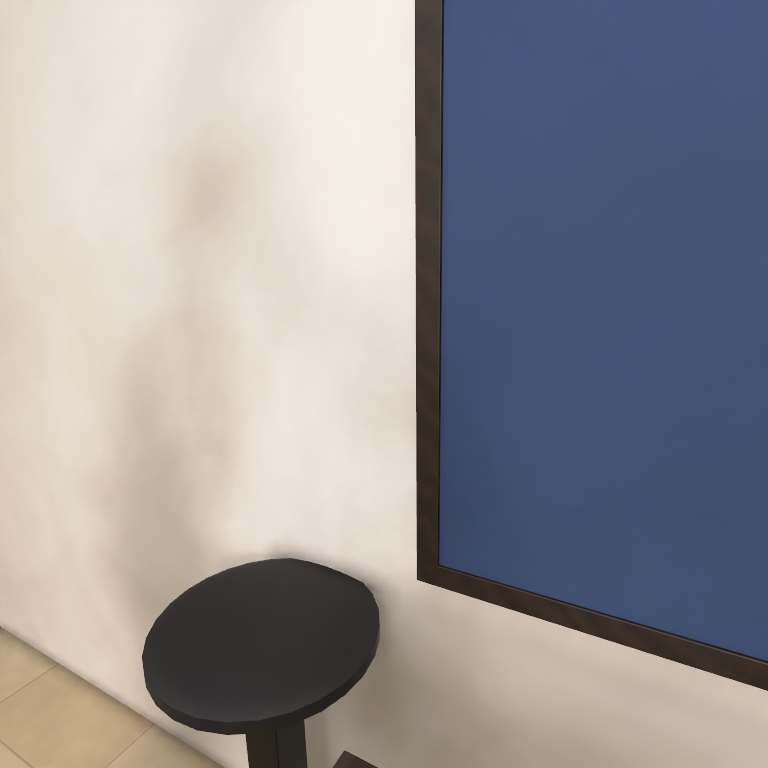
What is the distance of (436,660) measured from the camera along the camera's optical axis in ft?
2.897

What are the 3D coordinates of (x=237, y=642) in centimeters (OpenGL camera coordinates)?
(-21.7, -38.3, -77.8)

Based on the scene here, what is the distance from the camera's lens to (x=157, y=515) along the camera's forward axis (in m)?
1.188

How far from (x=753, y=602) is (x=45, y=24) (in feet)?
4.798

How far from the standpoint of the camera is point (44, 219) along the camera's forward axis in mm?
1144

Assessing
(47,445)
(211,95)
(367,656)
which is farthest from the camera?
(47,445)

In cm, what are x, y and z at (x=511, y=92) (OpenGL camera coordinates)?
(14.0, 31.9, -57.5)

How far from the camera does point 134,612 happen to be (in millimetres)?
1335

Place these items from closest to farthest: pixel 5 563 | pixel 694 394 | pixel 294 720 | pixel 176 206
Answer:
pixel 694 394 → pixel 294 720 → pixel 176 206 → pixel 5 563

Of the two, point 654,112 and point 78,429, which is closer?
point 654,112

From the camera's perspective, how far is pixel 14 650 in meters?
1.688

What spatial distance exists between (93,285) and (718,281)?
44.18 inches

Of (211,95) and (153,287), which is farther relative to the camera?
(153,287)

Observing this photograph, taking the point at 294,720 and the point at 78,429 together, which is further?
the point at 78,429

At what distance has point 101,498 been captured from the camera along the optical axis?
1.289 metres

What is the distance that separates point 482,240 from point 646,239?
17.7 cm

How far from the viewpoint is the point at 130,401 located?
1.140m

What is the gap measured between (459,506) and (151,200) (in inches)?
30.54

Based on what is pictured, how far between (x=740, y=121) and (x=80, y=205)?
112.4cm

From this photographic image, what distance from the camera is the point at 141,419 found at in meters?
1.136

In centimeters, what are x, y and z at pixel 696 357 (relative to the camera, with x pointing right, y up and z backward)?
(32.5, 2.8, -54.5)

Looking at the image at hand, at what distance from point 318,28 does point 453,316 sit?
0.451 metres

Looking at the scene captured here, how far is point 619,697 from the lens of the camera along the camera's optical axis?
73.5 centimetres
